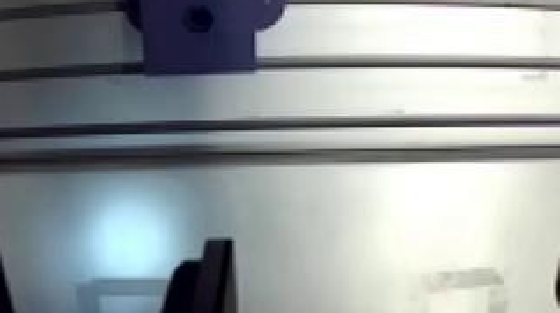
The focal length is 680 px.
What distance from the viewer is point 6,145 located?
537 millimetres

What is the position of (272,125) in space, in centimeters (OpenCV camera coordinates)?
(-0.6, -2.5, 54.0)

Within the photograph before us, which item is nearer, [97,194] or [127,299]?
[97,194]

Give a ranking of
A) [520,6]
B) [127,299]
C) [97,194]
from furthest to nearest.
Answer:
[127,299] > [97,194] > [520,6]

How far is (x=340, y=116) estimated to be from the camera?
1.763 feet

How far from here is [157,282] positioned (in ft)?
1.902

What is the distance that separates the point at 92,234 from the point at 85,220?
1.4 cm

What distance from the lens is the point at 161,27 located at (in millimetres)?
431

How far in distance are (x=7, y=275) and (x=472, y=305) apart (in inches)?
16.82

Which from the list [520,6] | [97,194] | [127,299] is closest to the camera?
[520,6]

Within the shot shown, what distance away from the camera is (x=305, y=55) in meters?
0.517

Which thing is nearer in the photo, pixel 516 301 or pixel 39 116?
pixel 39 116

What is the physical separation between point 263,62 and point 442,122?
0.506 feet

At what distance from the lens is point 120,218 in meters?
0.552

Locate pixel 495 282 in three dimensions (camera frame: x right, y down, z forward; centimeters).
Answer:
(19.8, 11.5, 59.1)

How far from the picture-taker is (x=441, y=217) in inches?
22.21

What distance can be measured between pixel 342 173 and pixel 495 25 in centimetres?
17.2

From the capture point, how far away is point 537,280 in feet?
1.945

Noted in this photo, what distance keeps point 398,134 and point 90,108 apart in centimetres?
24.9

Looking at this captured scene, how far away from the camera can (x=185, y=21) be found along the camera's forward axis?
0.433 m

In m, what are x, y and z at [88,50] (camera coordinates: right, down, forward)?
(-0.148, -0.083, 0.507)

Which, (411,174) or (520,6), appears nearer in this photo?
(520,6)

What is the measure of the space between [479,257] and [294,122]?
8.17 inches
